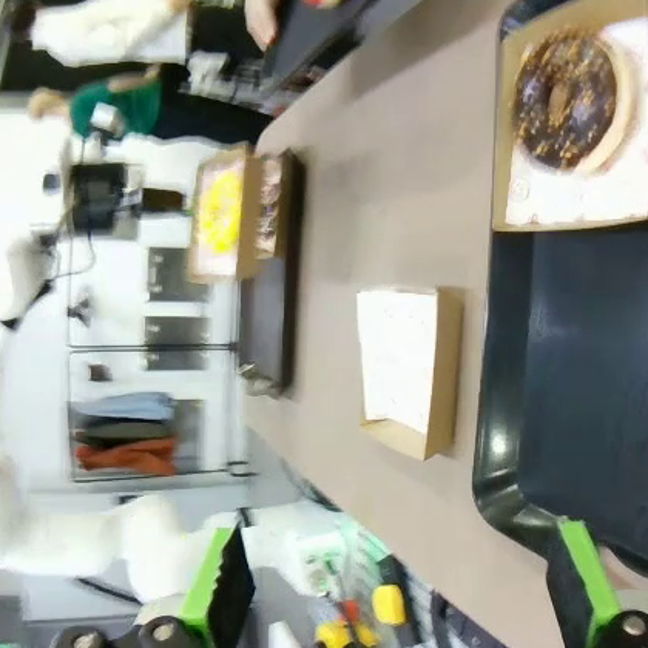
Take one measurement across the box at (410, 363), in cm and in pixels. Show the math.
True size ≈ 14.6 cm
Opposite edges: (410, 289), (410, 455)
Size in the image = 455 − 289 = 166 px
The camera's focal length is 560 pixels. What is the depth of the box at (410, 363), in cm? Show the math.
Distance from the camera = focal length × true size / size in the image = 560 × 14.6 / 166 = 49.3 cm
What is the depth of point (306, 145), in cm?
78.0
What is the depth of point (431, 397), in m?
0.455
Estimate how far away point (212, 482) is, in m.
4.181
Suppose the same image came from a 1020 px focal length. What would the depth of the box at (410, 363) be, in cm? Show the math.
Distance from the camera = focal length × true size / size in the image = 1020 × 14.6 / 166 = 89.7 cm
